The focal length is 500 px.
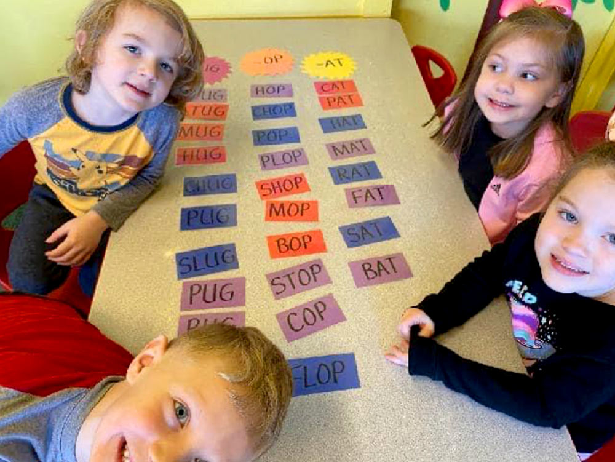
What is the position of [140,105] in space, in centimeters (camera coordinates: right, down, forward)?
(-33, -25, 100)

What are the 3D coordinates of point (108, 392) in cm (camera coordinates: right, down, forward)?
(-27, 22, 69)

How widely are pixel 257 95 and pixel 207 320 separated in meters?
0.67

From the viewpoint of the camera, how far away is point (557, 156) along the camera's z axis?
1.07 m

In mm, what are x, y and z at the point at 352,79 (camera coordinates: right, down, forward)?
(122, -407, 1351)

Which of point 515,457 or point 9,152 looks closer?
point 515,457

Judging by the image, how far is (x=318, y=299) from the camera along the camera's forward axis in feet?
2.82

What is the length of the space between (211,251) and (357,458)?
43 centimetres

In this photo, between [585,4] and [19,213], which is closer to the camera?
[19,213]

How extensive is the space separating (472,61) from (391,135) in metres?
0.98

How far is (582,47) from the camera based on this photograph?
1.09 metres

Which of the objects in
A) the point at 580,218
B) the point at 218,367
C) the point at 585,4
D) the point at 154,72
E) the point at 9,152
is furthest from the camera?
the point at 585,4

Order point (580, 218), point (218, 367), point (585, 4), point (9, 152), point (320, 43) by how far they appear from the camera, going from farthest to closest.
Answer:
1. point (585, 4)
2. point (320, 43)
3. point (9, 152)
4. point (580, 218)
5. point (218, 367)

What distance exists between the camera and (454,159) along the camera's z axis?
1146mm

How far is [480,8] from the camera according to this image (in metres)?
1.84

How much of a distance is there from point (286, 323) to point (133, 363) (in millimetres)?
251

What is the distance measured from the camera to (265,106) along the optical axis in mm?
1250

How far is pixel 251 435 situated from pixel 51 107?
79 centimetres

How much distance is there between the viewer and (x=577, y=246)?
0.74 m

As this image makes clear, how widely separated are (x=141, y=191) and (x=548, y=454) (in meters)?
0.84

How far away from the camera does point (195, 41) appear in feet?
3.34

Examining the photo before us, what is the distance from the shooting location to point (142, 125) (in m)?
1.07

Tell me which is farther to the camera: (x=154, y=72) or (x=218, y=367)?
(x=154, y=72)
